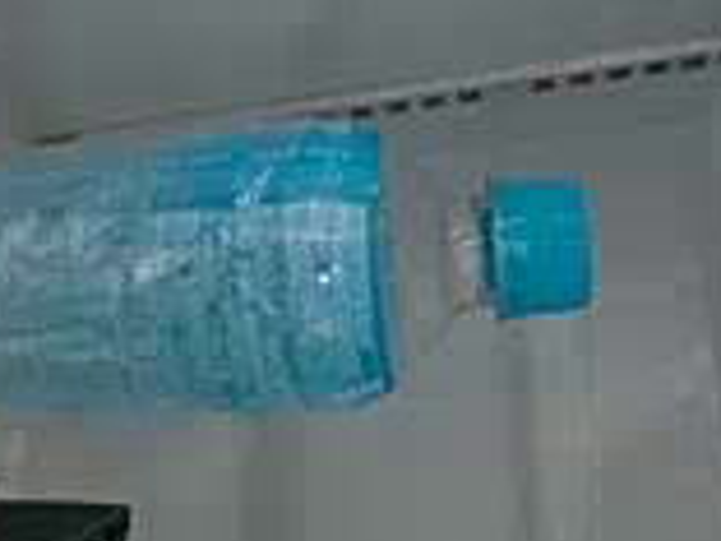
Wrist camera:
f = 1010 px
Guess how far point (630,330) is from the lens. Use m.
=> 0.36
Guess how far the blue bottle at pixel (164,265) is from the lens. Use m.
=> 0.20
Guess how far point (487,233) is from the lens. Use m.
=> 0.21
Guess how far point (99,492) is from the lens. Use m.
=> 0.39
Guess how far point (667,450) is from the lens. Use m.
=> 0.35
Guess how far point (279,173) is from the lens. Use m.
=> 0.21
